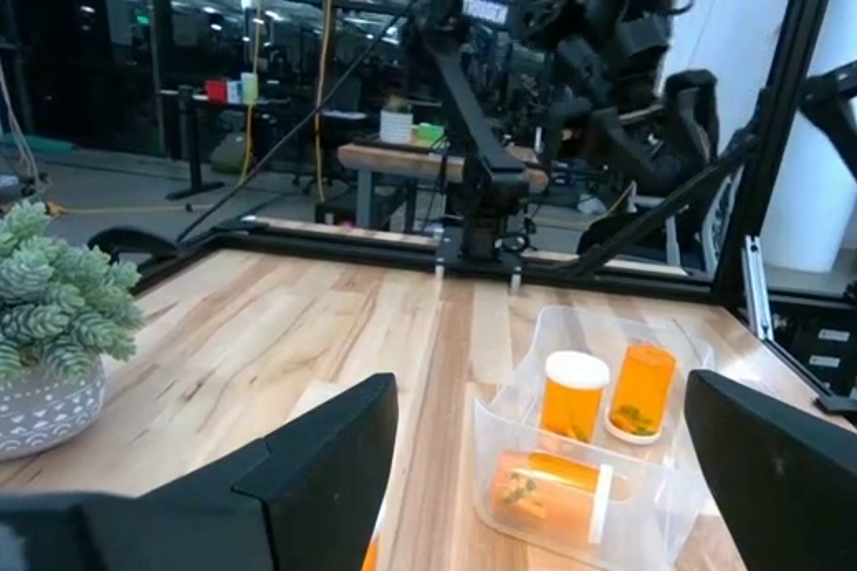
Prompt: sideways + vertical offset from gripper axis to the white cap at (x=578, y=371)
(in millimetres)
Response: 46 millimetres right, then 121 millimetres down

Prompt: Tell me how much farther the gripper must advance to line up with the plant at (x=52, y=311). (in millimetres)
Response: 185 millimetres

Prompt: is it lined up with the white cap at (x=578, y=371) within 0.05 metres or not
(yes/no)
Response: No

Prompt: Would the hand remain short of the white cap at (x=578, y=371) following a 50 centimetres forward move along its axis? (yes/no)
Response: No

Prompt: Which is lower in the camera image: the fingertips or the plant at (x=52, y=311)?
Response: The fingertips

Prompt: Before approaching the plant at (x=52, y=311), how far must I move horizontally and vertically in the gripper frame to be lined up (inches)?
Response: 10.5 inches left, then 2.0 inches down

